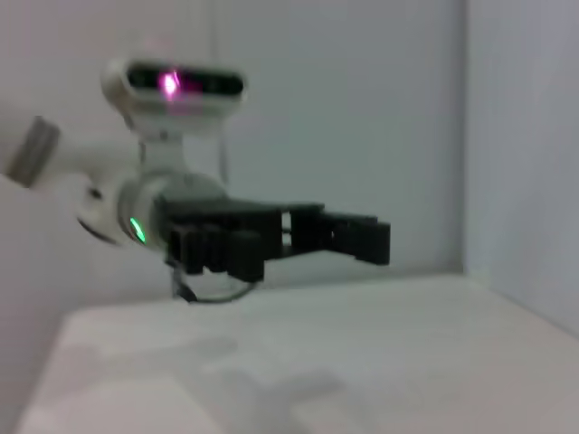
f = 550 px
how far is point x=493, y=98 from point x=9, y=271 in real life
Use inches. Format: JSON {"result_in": 27.1}
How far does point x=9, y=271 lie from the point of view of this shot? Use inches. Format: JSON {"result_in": 28.8}
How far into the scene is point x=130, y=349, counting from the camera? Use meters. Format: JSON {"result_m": 0.624}
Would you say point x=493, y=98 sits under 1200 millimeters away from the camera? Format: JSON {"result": true}
